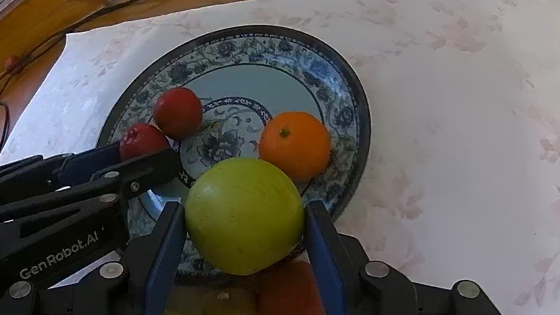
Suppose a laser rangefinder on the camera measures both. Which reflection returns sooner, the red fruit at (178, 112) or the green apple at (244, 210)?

The green apple

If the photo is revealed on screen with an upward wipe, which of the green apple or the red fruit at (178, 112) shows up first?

The green apple

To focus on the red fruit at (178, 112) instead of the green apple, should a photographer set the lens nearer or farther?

Farther

